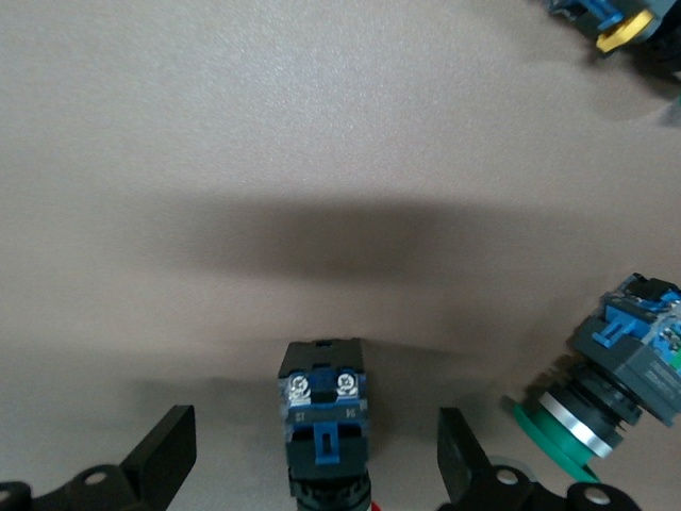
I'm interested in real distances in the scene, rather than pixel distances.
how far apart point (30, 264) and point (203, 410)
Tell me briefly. Just about 8.8 cm.
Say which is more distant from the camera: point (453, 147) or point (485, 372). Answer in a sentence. That would be point (485, 372).
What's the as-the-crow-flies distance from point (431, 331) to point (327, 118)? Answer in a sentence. That's roughly 9.2 cm.
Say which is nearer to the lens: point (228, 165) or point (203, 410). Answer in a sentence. That's point (228, 165).
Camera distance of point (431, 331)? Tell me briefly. Approximately 16.9 cm.
